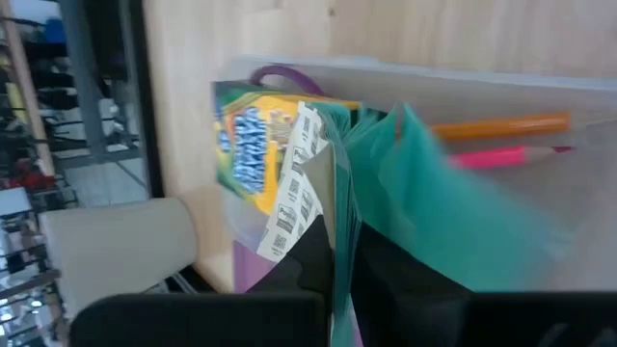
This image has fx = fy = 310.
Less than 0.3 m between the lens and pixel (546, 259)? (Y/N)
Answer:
Y
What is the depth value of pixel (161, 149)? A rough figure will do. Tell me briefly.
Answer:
Pixel (161, 149) sits about 0.42 m away.
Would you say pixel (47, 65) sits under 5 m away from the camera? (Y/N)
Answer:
Y
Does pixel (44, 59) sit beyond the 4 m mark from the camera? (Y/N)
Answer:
N
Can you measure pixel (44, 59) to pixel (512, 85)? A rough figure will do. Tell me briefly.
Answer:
I'd say 3.13 m.
